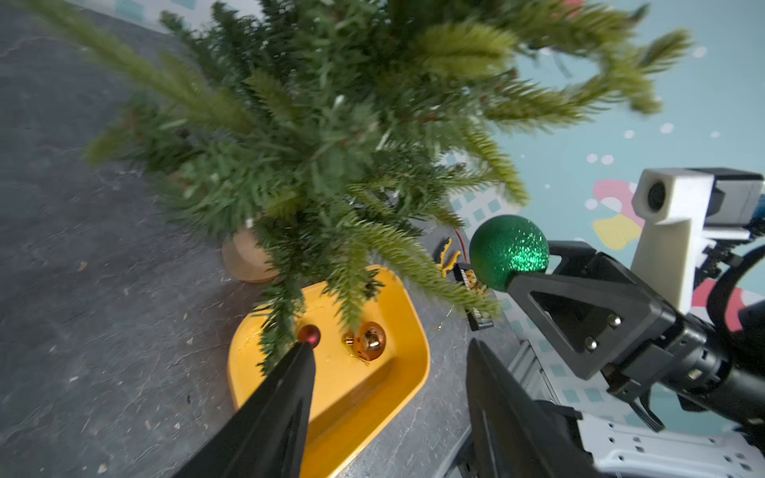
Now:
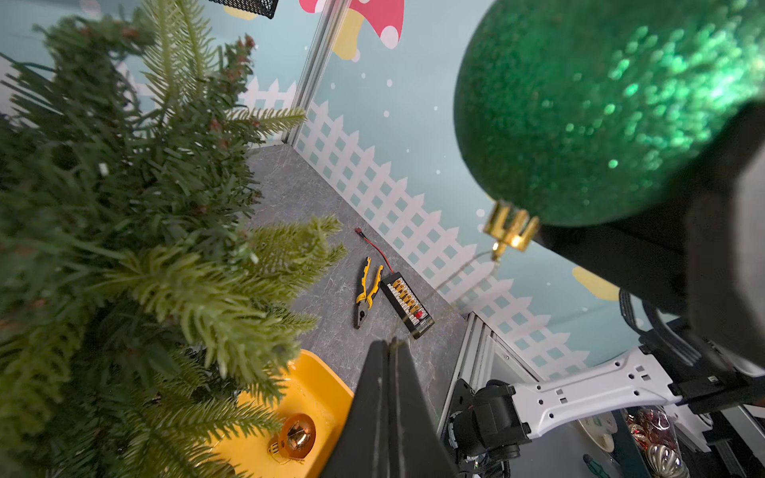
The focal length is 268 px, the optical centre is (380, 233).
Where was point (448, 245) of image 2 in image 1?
hidden
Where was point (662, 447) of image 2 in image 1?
out of view
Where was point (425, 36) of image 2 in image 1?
hidden
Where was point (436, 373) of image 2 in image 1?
hidden
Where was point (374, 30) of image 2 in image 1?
hidden
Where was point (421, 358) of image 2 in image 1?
hidden
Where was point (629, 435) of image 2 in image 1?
out of view
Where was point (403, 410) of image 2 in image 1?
on the gripper
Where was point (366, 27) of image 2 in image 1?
hidden
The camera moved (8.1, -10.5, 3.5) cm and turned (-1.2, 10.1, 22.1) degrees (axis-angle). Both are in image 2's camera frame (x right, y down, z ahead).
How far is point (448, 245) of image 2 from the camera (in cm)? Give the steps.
In image 1: hidden, so can't triangulate
Estimated depth ≈ 69.7 cm
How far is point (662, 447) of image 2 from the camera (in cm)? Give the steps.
In image 1: out of view, so can't triangulate
Estimated depth ≈ 63.7 cm
